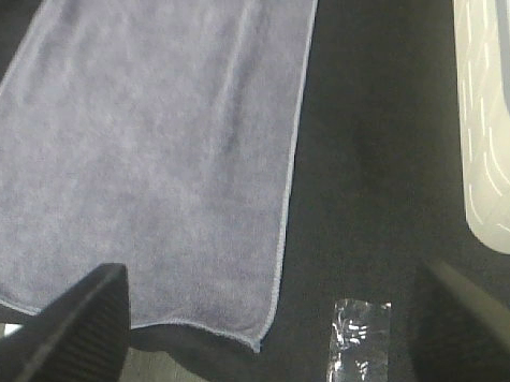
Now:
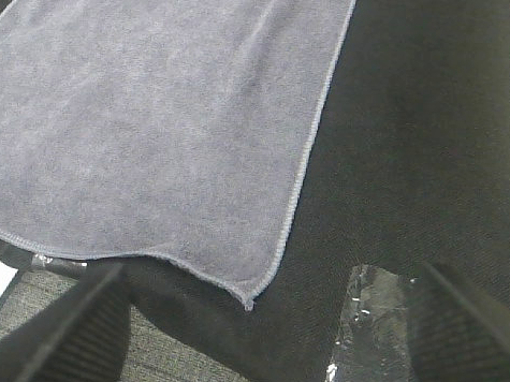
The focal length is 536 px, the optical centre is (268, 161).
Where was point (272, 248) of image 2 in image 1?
[268, 295]
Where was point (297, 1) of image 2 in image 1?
[259, 44]
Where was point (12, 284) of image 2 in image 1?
hidden
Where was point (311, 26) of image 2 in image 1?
[275, 69]
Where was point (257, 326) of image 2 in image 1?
[265, 363]
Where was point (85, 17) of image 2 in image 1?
[72, 90]
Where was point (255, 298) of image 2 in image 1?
[260, 341]
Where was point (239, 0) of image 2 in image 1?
[207, 51]
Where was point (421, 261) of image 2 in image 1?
[389, 289]
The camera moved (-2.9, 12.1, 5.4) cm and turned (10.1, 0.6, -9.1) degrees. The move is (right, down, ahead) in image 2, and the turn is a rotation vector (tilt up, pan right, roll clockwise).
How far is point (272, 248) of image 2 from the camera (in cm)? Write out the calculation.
Same point in image 1: (268, 295)
Lens distortion: small
With the camera's turn undone = (268, 295) rotated by (-10.1, -0.6, 9.1) degrees = (232, 399)
Disparity in y = 399 - 248 = 151 px
Pixels from centre = 399 - 161 = 238 px
Depth = (focal length * move down - pixels from centre * move ahead) / disparity = (536 * 12.1 - 238 * 5.4) / 151 = (6485.6 - 1285.2) / 151 = 5200.4 / 151 = 34.4 cm
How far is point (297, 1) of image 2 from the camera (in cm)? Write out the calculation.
Same point in image 1: (259, 44)
Lens distortion: small
With the camera's turn undone = (259, 44) rotated by (-10.1, -0.6, 9.1) degrees = (264, 140)
Disparity in y = 140 - 1 = 139 px
Pixels from centre = 140 - 161 = -21 px
Depth = (focal length * move down - pixels from centre * move ahead) / disparity = (536 * 12.1 - (-21) * 5.4) / 139 = (6485.6 - (-113.4)) / 139 = 6599 / 139 = 47.5 cm
